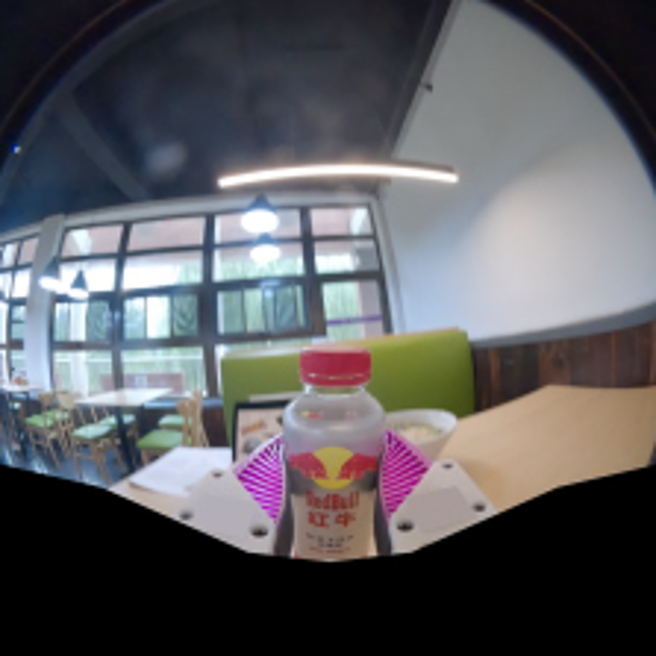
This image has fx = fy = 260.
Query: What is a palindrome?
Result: It is a word or phrase that reads the same forwards and backwards, such as 'level'.
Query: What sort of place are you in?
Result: A casual restaurant or café
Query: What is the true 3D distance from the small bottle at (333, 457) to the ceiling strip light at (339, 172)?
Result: 4.2 feet
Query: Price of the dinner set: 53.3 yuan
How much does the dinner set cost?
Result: 53.3 yuan
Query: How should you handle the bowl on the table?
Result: Keep it level and move it slowly so that nothing inside spills out.
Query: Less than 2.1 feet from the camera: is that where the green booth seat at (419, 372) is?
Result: nope
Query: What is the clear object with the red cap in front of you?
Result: A Red Bull bottle
